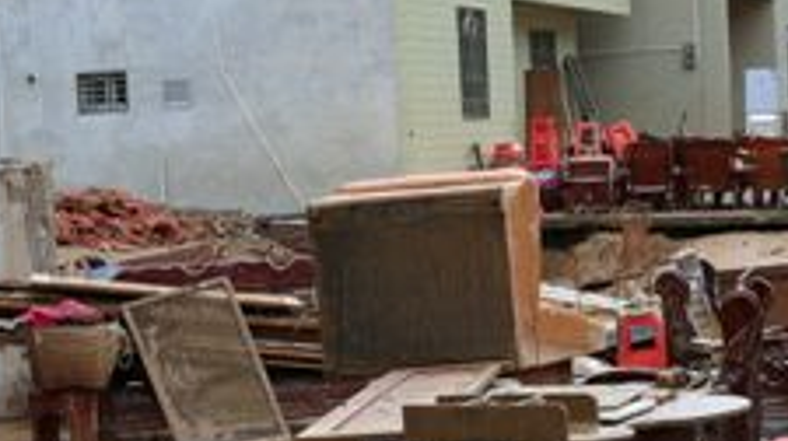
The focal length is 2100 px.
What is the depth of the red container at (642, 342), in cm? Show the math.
Opposite edges: (642, 308), (642, 369)
Actual span ≈ 34.5 cm
Span in pixels = 369 - 308 = 61 px
Depth = focal length * actual span / span in pixels = 2100 * 34.5 / 61 = 1187.7 cm
